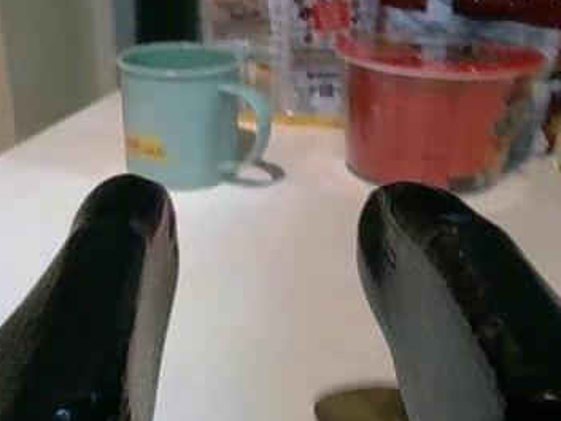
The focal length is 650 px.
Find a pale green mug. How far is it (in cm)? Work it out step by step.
Position in the image: (178, 115)
Edge pixels: (122, 120), (269, 108)
Apparent size = √((269 - 122)² + (120 - 108)²) = 147 px
Physical size ≈ 9.6 cm
Distance from the camera = focal length · physical size / apparent size = 650 · 9.6 / 147 = 42.4 cm
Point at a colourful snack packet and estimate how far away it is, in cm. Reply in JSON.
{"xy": [283, 0], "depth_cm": 49.7}
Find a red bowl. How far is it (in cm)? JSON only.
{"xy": [433, 112], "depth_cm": 38.0}
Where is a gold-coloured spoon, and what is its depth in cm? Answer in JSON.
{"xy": [369, 420], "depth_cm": 22.5}
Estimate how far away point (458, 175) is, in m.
0.397
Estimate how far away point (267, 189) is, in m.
0.417
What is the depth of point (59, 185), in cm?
42.8
